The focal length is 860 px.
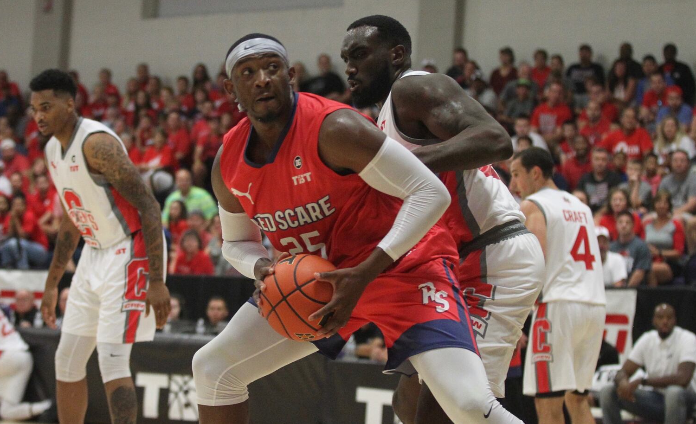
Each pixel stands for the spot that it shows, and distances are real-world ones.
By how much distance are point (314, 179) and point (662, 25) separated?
11.4 m

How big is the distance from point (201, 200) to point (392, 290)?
917 cm

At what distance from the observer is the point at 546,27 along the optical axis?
1406 cm

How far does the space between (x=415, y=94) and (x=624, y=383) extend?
14.1 ft

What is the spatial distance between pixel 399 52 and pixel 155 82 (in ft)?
44.1

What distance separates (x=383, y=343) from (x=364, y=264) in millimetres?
5009

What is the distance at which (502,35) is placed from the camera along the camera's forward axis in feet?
47.3

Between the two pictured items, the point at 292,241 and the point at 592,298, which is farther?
the point at 592,298

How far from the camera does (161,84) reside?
17.0 m

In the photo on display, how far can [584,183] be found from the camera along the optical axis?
35.1 feet

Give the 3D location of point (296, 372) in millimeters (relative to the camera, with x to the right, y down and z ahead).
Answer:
(-439, 1372, 7361)

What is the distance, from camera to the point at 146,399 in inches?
308

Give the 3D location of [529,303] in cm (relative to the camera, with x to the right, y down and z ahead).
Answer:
(82, 41, 390)

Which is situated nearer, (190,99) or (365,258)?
(365,258)

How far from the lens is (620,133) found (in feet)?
38.0

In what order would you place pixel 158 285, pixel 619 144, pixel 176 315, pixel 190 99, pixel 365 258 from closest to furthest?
pixel 365 258
pixel 158 285
pixel 176 315
pixel 619 144
pixel 190 99

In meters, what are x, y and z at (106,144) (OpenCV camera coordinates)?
(-1.45, -0.41, 5.16)

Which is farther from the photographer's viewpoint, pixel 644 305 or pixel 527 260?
pixel 644 305

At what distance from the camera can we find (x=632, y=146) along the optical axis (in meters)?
11.4

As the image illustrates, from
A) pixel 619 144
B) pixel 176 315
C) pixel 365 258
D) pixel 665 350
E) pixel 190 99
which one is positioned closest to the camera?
pixel 365 258

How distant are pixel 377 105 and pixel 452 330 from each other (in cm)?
130

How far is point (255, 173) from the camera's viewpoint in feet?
11.0

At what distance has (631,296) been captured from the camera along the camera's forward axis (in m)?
7.53
